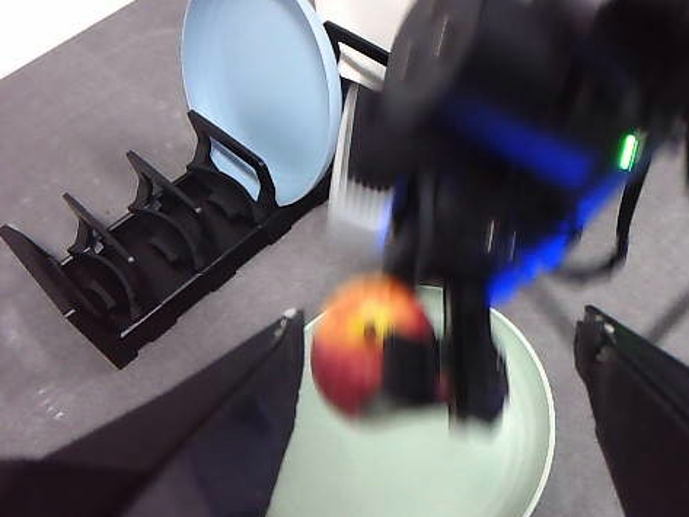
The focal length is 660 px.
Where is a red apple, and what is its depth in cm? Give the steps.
Pixel: (375, 306)
Edge pixels: (317, 385), (408, 288)
Apparent size = sqrt((408 - 317)^2 + (385 - 288)^2) = 133 px
True size ≈ 5.0 cm
Distance from the camera = focal length * true size / apparent size = 660 * 5.0 / 133 = 24.8 cm
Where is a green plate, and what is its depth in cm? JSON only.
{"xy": [407, 479], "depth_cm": 43.1}
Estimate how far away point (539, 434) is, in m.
0.429
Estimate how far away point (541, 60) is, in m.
0.210
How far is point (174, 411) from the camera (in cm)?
9.0
